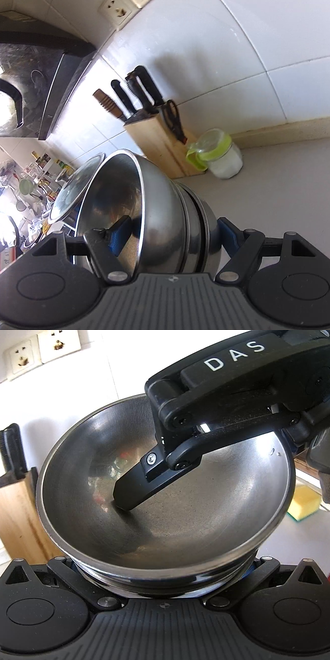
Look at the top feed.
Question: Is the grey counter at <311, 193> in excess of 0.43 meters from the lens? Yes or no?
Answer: no

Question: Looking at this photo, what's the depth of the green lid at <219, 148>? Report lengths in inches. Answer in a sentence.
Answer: Looking through the camera, the green lid at <219, 148> is about 14.7 inches away.

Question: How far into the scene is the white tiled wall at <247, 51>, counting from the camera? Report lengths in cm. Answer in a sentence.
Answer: The white tiled wall at <247, 51> appears at a camera distance of 27.8 centimeters.

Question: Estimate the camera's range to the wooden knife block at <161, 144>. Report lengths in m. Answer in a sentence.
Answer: From the viewpoint of this photo, the wooden knife block at <161, 144> is 0.473 meters away.

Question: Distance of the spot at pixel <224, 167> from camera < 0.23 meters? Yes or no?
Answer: no

